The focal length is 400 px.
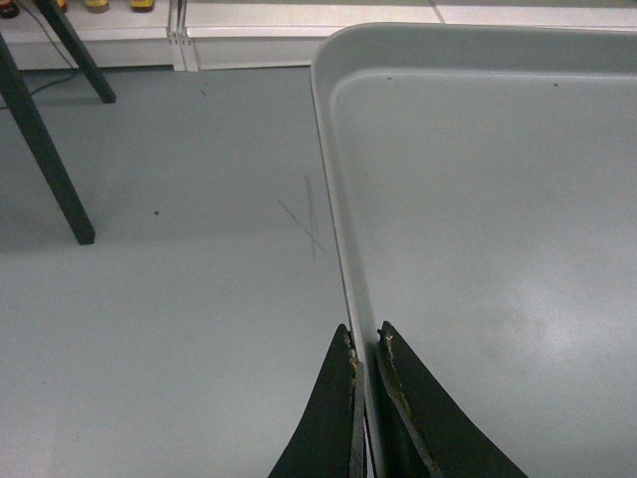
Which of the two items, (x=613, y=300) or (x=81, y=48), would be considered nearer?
(x=613, y=300)

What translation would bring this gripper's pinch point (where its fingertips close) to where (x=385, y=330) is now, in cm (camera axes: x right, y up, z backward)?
(0.5, 0.4, 1.0)

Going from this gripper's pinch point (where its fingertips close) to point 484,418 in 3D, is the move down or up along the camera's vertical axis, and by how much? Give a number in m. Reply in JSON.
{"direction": "down", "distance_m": 0.020}

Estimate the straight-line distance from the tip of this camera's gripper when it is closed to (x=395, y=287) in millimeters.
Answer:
21

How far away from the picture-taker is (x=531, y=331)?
0.11 m

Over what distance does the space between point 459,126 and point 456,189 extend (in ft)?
0.11

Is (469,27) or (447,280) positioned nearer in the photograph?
(447,280)

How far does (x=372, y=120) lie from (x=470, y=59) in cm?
5.7

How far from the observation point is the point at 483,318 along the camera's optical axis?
0.11 metres

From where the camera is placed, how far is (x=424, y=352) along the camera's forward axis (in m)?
0.10

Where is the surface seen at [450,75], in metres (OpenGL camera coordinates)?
(0.054, 0.074, -0.172)

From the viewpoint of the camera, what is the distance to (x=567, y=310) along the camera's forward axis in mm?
116

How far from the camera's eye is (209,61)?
142.4cm

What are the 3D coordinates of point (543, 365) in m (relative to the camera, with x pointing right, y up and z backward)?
(0.059, -0.032, -0.106)

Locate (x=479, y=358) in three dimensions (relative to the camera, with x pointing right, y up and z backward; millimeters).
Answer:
(41, -30, -106)

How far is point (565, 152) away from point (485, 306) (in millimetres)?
81

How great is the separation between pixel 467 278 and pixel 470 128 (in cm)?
6.9

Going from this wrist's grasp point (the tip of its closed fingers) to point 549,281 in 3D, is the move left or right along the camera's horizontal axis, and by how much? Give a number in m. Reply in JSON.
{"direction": "right", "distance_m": 0.059}

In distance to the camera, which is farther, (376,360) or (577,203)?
(577,203)

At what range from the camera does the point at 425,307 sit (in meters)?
0.11

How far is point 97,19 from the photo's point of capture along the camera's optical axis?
1.28 m

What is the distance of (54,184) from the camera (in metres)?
0.92

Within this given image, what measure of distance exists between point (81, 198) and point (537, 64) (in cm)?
122.3

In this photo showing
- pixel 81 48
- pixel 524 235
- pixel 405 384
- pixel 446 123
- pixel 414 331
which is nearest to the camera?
pixel 405 384

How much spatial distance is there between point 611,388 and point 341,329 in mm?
76

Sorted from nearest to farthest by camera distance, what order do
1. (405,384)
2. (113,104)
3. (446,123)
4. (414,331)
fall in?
(405,384)
(414,331)
(446,123)
(113,104)

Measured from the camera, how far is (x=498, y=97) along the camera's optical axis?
0.553ft
